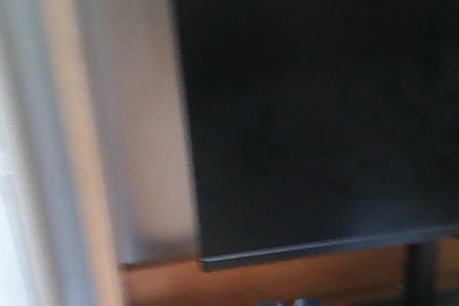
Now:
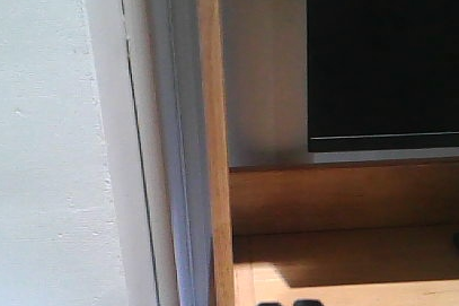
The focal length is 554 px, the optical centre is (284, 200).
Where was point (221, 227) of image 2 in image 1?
out of view
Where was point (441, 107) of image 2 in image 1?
[322, 221]
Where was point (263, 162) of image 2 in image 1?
[160, 254]
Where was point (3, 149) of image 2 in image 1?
out of view
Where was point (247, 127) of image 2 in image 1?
[141, 222]
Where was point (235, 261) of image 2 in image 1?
out of view
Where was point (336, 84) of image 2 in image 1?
[222, 209]
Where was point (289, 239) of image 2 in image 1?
out of view
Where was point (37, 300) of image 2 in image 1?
out of view
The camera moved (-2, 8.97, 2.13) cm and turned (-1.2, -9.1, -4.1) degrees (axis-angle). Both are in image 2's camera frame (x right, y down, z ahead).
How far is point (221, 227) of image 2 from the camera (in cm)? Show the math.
In image 1: out of view, so can't triangulate
Depth ≈ 42.2 cm
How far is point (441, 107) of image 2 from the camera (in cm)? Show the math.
In image 1: (322, 221)
Lens distortion: small
With the camera's turn undone = (322, 221) rotated by (1.2, 9.1, 4.1) degrees = (411, 216)
Shift in y = 216 - 107 = 109 px
Pixels from centre = 216 - 200 = 16 px
Depth = (focal length × move down - pixels from centre × move ahead) / shift = (554 × 8.97 - 16 × 2.13) / 109 = (4969.38 - 34.08) / 109 = 4935.3 / 109 = 45.3 cm
